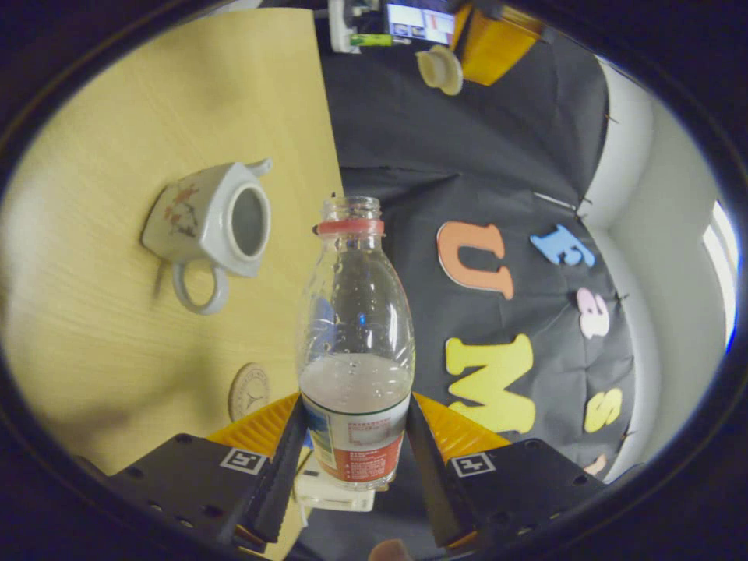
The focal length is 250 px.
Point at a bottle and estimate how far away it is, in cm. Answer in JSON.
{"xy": [354, 332], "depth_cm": 10.2}
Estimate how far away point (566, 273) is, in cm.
85.4
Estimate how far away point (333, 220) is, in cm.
10.6
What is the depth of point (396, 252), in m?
0.79
